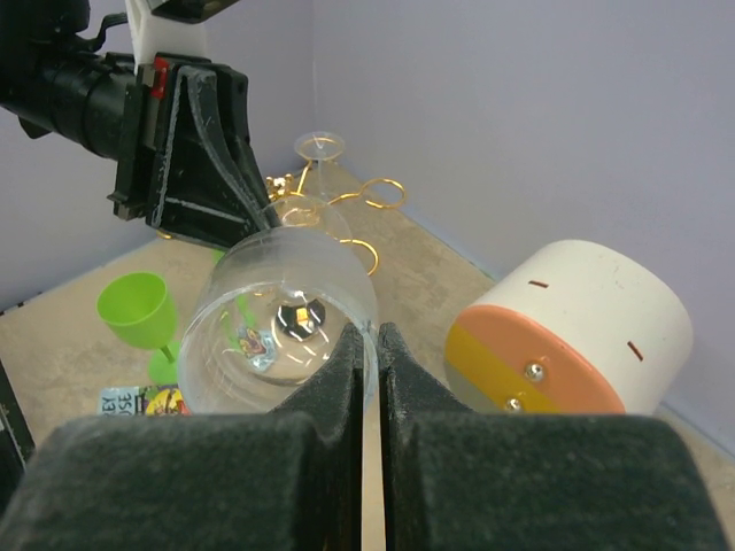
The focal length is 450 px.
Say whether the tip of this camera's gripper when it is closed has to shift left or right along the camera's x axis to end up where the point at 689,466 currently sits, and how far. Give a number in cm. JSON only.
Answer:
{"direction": "right", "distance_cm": 2.4}

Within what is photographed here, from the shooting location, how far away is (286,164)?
3.351ft

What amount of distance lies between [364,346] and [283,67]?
2.896ft

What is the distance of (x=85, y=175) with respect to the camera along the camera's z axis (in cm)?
73.2

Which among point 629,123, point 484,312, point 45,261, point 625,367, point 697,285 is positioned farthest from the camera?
point 45,261

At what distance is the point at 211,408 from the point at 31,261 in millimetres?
794

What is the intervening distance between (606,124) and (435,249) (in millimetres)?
378

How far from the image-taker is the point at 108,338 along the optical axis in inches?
27.81

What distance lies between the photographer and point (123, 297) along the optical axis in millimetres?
577

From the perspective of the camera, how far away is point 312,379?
96 millimetres

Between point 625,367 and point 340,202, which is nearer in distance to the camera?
point 625,367

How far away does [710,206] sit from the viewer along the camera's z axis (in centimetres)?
50.8

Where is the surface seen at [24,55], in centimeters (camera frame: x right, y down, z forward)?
(-20.1, -13.0, 25.6)

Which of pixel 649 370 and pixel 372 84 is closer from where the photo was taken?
pixel 649 370

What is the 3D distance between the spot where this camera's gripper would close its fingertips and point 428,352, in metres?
0.577

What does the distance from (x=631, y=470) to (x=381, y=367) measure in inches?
2.95

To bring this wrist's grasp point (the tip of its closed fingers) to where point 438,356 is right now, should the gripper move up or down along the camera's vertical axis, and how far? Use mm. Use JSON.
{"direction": "down", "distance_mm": 102}

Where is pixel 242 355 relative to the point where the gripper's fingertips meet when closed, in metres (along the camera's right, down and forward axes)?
(-0.051, 0.013, 0.027)

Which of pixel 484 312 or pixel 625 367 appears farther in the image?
pixel 484 312

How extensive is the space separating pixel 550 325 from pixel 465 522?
0.446 metres

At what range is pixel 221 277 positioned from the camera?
6.52 inches

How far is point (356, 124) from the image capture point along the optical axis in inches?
35.80

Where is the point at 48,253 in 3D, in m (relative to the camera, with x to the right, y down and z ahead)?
(-0.561, -0.049, 0.765)

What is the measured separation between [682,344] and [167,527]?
1.900 ft

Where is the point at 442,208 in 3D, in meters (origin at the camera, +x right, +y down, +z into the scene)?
(0.126, -0.137, 0.847)

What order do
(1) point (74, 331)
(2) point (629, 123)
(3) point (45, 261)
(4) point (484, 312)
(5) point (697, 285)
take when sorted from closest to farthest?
(4) point (484, 312) → (2) point (629, 123) → (5) point (697, 285) → (1) point (74, 331) → (3) point (45, 261)

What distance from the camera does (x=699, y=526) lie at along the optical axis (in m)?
0.029
